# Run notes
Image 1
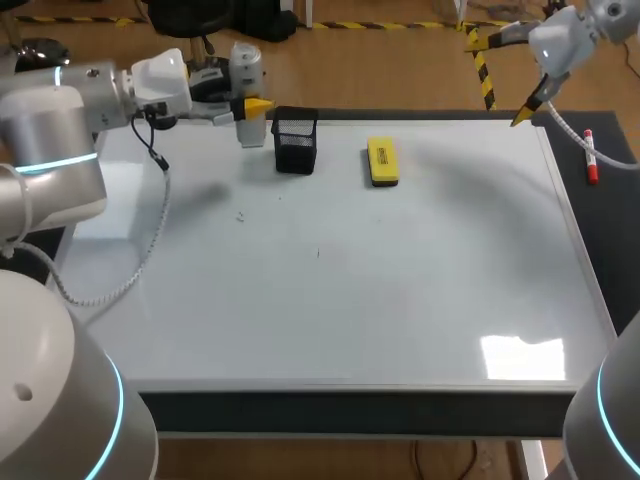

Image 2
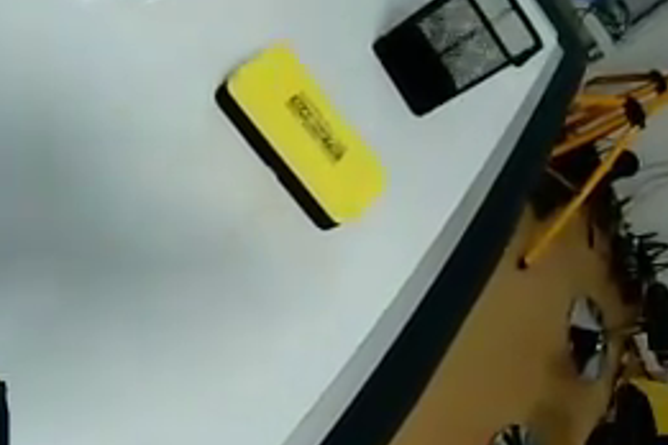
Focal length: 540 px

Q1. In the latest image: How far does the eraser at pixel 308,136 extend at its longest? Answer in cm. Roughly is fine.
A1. 11

